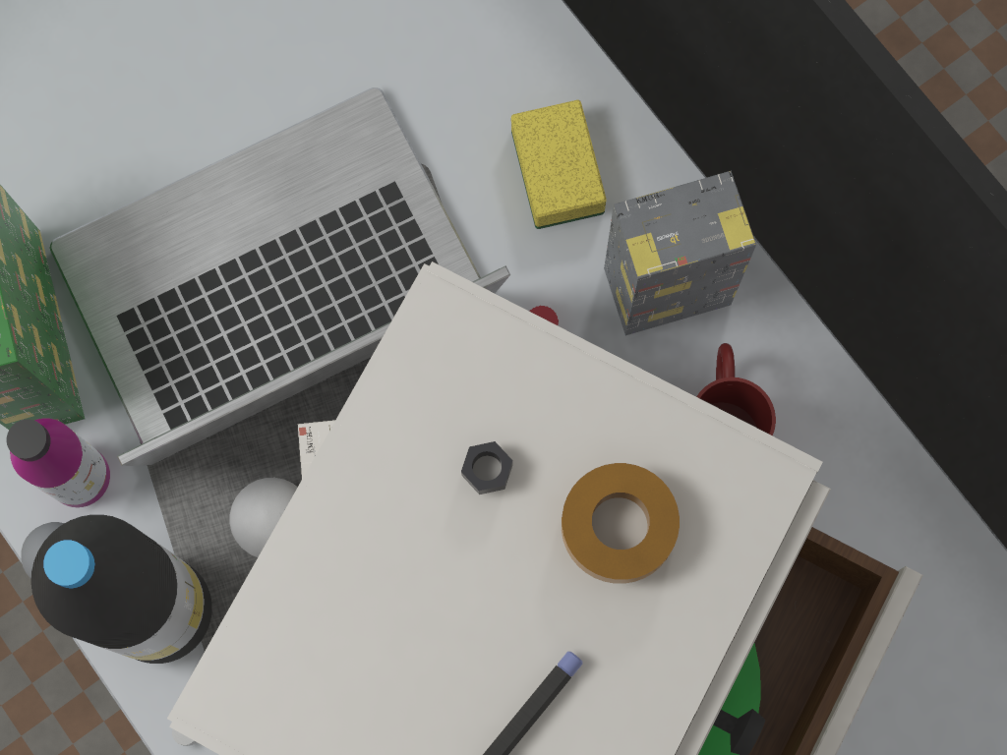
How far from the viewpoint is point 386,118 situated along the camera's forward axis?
1.580m

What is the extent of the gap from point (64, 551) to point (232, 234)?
43.5cm

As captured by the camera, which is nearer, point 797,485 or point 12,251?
point 797,485

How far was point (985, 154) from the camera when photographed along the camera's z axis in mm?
2553

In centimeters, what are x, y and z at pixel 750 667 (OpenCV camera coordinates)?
(16.0, 18.7, 117.5)

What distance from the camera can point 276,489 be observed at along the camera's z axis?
4.791 feet

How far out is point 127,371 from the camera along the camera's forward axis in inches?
60.31

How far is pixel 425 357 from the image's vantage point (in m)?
1.045

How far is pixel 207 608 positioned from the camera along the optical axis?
4.852 ft

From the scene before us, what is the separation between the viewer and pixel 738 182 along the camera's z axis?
1.892 metres

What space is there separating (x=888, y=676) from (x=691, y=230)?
406mm

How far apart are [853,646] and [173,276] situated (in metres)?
0.701

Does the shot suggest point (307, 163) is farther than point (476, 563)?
Yes

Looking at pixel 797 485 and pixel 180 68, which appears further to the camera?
pixel 180 68

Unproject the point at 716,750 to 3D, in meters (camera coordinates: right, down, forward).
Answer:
(0.136, 0.239, 1.166)

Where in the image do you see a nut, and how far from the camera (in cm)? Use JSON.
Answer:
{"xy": [479, 453], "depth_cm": 101.9}

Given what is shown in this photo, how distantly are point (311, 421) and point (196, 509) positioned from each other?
4.74 inches

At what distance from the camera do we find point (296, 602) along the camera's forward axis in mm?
1014
